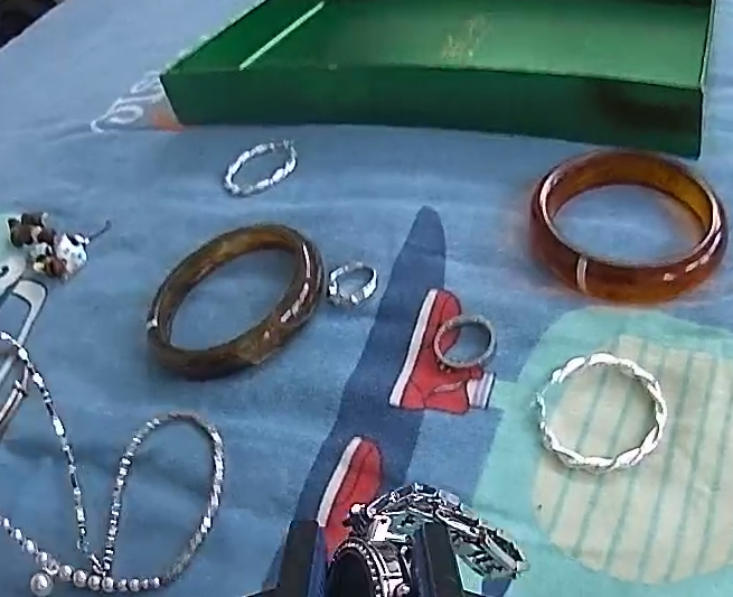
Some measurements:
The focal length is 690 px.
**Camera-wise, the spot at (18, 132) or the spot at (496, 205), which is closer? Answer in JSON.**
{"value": "spot at (496, 205)"}

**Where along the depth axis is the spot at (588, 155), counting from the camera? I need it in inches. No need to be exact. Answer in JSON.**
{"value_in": 10}

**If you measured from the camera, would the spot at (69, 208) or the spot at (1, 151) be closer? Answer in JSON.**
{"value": "spot at (69, 208)"}

